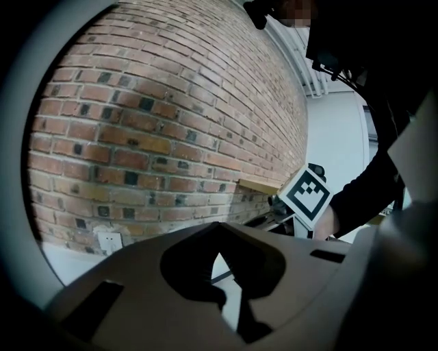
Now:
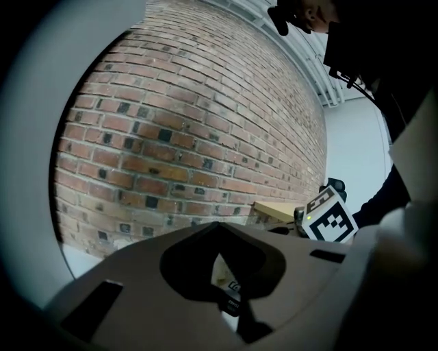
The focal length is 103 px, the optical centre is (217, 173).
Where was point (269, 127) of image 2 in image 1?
[254, 106]
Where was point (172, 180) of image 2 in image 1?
[153, 152]
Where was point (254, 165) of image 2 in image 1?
[239, 142]
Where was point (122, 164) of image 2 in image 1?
[99, 136]
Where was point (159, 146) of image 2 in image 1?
[140, 115]
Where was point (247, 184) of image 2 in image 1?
[232, 160]
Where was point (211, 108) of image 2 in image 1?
[196, 80]
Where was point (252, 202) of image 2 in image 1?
[237, 179]
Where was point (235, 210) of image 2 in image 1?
[220, 186]
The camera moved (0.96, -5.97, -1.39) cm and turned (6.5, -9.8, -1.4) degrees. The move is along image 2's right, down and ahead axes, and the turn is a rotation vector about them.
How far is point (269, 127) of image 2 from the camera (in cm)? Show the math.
Same point in image 1: (254, 106)
Lens distortion: too large to triangulate
Depth ≈ 54.1 cm
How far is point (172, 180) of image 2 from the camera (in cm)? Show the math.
Same point in image 1: (153, 152)
Lens distortion: too large to triangulate
Depth ≈ 34.5 cm
